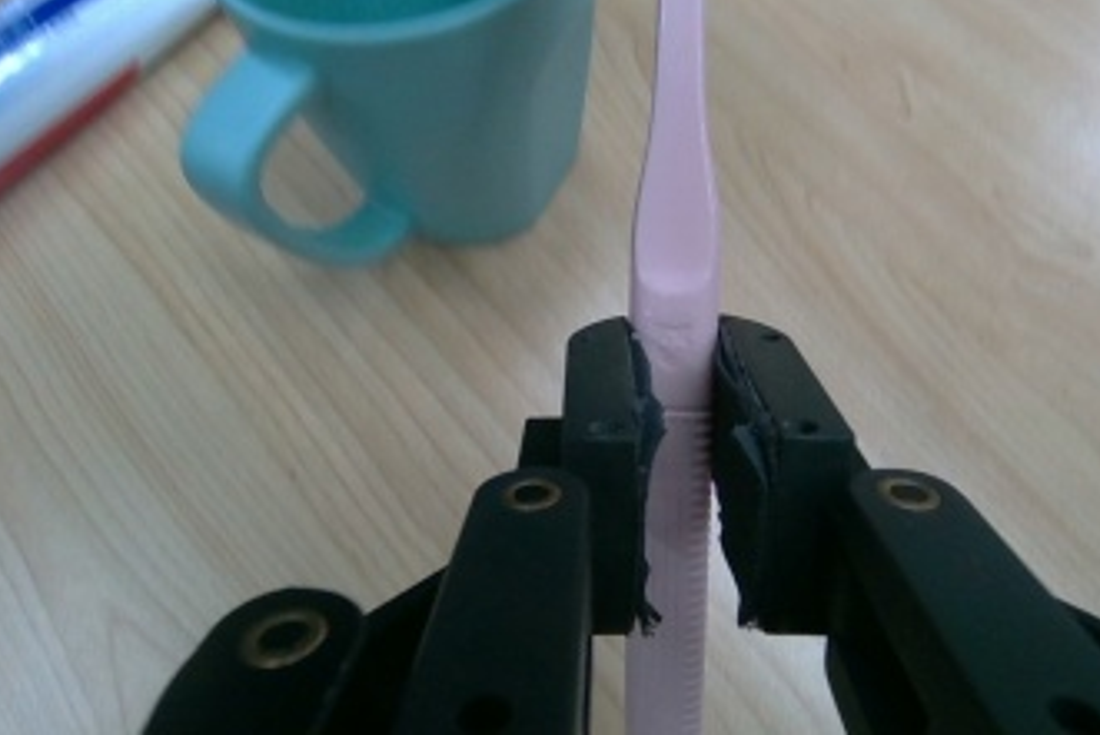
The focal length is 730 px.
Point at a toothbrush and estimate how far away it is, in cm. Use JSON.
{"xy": [676, 207], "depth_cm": 9.6}
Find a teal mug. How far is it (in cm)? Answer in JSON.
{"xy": [417, 34], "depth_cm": 13.3}
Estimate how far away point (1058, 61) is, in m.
0.256
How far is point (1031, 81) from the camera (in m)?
0.253
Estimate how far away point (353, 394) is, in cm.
21.3
